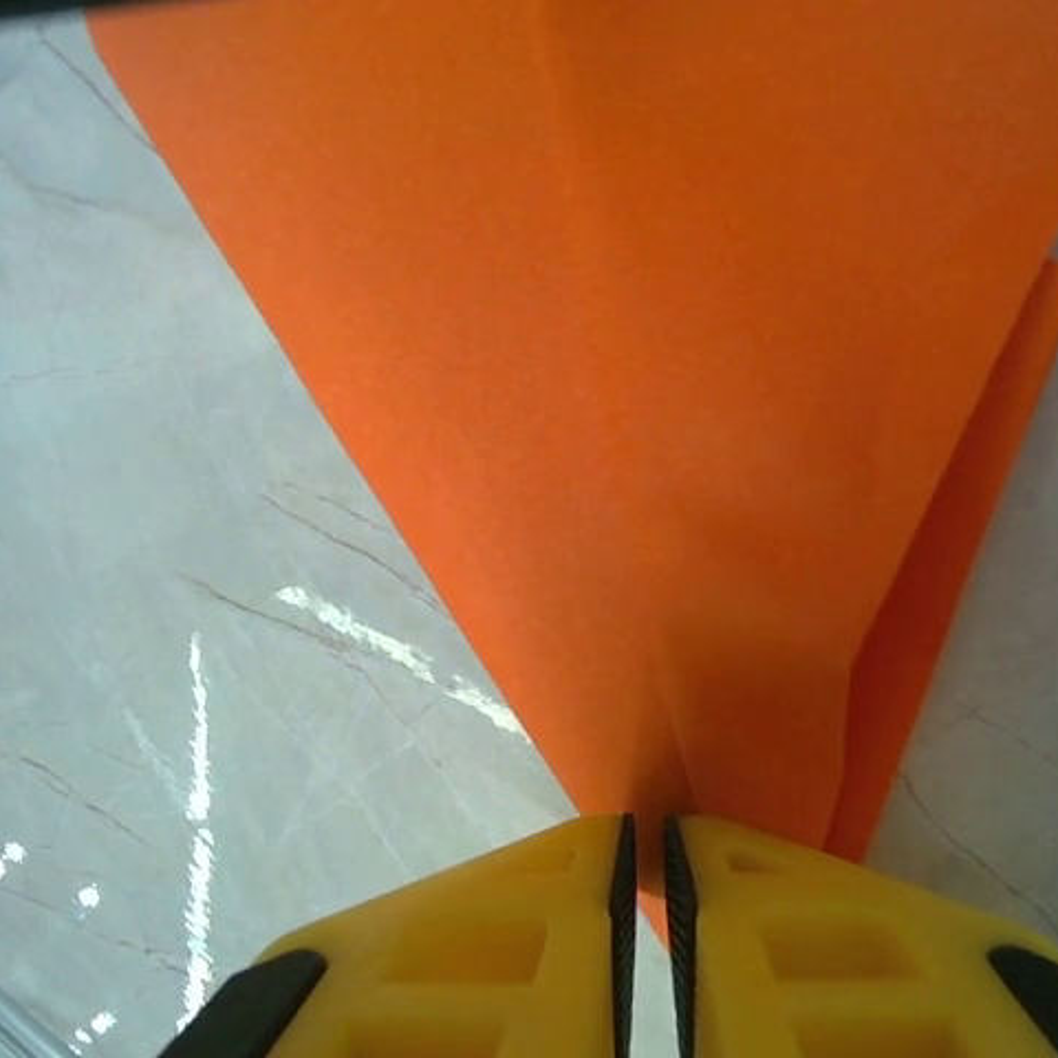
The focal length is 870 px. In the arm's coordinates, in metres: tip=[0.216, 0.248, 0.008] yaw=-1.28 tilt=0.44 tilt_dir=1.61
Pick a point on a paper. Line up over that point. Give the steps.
Paper: pixel (671, 331)
Spot straight below the gripper: (653, 858)
Error right in the picture ≈ 0.004 m
Error up in the picture ≈ 0.056 m
Picture right, in the arm's axes = (cos(yaw), sin(yaw)) = (cos(-1.28), sin(-1.28)) = (0.287, -0.958)
Picture up, in the arm's axes = (-sin(yaw), cos(yaw)) = (0.958, 0.287)
Move = error right · picture right + error up · picture up = 0.004 · (0.287, -0.958) + 0.056 · (0.958, 0.287) = (0.055, 0.012) m
New position = tip + move = (0.216, 0.248) + (0.055, 0.012) = (0.271, 0.260) m
Length of the move = √(0.055² + 0.012²) = 0.056 m
Lined up before the move (within 0.02 m)? 0.056 ≥ 0.02, so no
